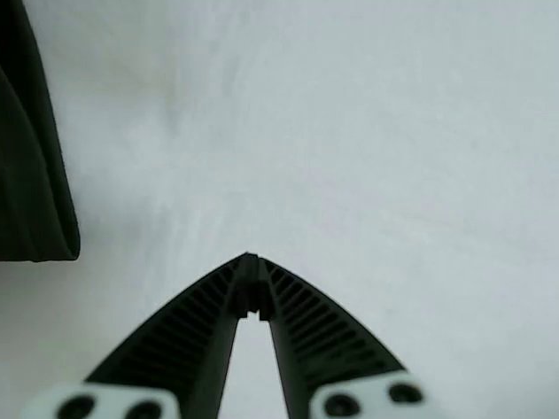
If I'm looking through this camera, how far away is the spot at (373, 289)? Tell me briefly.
Estimated at 20.0 cm.

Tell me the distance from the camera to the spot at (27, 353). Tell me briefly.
The depth is 21.6 cm.

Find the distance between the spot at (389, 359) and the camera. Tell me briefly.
8.7 cm.

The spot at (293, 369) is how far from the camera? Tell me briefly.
Maybe 8.5 cm.

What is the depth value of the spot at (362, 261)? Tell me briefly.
Estimated at 19.3 cm.

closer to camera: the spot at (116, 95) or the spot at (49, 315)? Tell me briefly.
The spot at (116, 95) is closer.

